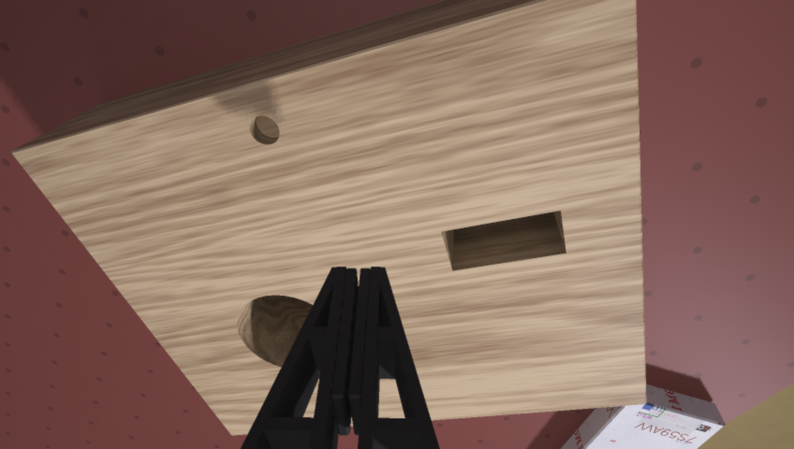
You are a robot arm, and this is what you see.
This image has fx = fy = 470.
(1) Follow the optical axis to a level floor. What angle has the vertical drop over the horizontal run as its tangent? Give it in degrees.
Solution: approx. 56°
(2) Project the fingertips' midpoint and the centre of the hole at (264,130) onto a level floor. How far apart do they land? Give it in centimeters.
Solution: approx. 4 cm
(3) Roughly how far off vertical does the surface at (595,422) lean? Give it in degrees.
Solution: approx. 0°
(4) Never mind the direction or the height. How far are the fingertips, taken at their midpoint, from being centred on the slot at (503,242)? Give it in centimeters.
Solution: approx. 4 cm
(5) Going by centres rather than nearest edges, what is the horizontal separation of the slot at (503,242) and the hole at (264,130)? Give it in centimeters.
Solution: approx. 7 cm
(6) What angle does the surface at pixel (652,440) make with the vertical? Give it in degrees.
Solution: approx. 90°
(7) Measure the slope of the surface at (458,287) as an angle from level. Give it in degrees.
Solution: approx. 0°
